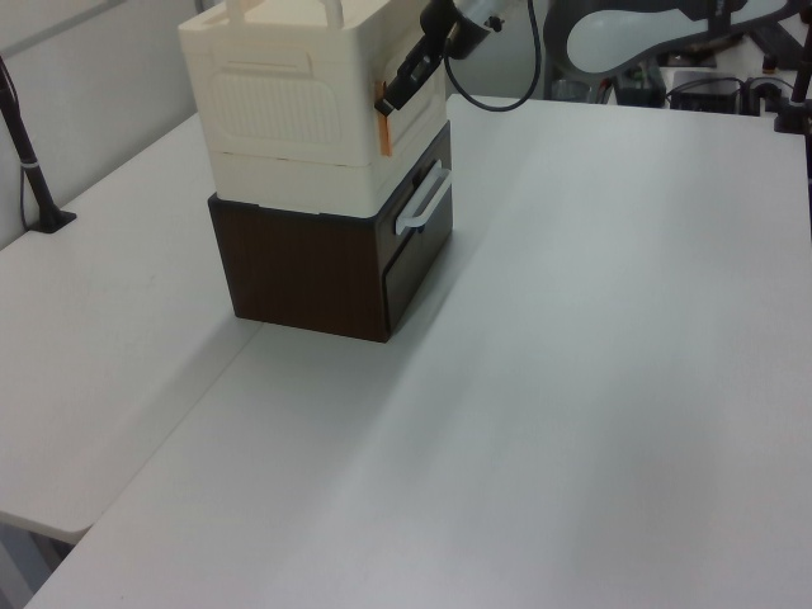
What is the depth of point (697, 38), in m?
0.758
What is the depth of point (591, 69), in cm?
77.5
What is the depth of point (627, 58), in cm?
76.8
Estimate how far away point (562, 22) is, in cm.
75.7
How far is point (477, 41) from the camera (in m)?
0.881
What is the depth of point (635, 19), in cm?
74.0
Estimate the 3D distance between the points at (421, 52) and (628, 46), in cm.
24.4
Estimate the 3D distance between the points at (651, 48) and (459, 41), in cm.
21.6
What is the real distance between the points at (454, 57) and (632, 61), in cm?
21.1
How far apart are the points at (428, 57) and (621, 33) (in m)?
0.237
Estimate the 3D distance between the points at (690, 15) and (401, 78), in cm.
31.7
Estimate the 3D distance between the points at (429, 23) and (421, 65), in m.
0.046
